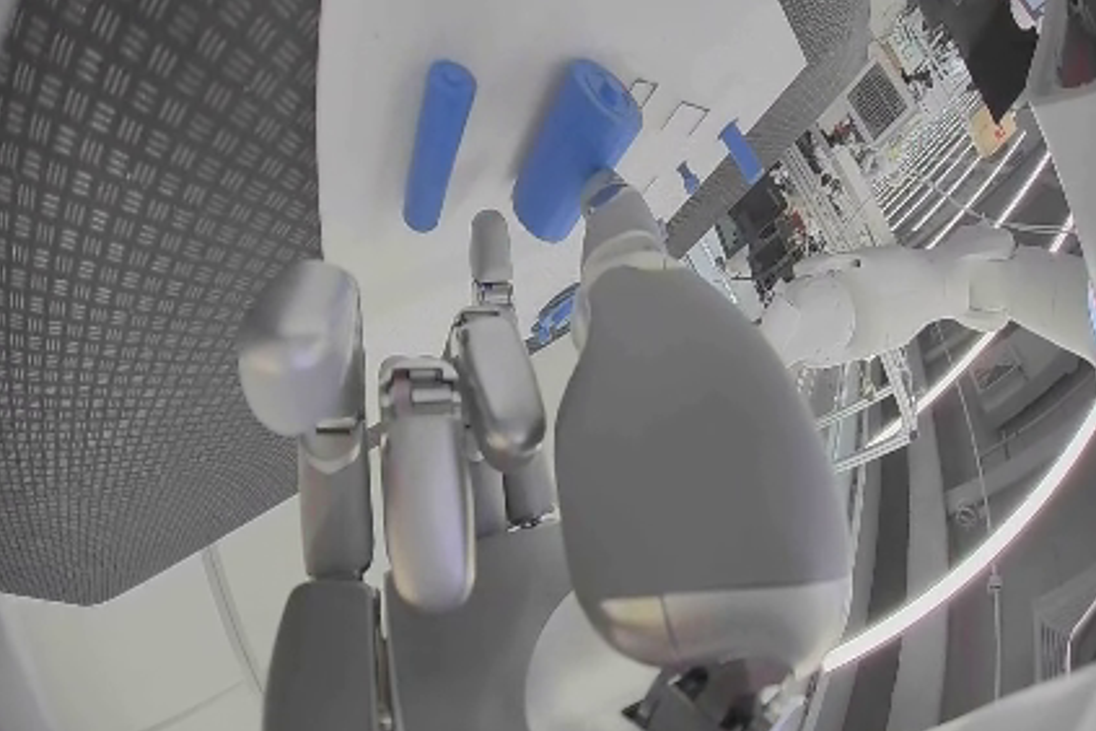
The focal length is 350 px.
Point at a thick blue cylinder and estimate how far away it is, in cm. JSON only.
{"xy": [446, 86], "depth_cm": 8.4}
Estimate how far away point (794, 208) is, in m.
1.639
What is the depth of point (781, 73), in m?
0.247
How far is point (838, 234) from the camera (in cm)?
114.4
